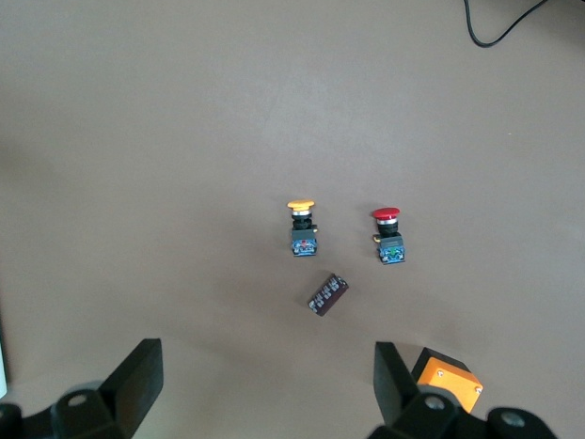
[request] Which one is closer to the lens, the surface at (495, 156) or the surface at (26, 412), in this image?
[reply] the surface at (495, 156)
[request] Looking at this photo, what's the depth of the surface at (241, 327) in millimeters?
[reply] 576 mm
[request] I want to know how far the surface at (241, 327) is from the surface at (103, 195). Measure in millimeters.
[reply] 295 mm
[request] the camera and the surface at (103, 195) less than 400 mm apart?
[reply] no
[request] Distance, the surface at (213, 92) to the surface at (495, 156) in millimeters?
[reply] 420 mm
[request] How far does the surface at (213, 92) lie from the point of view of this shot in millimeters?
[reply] 530 mm
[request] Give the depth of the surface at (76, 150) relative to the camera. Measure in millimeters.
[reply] 553 mm
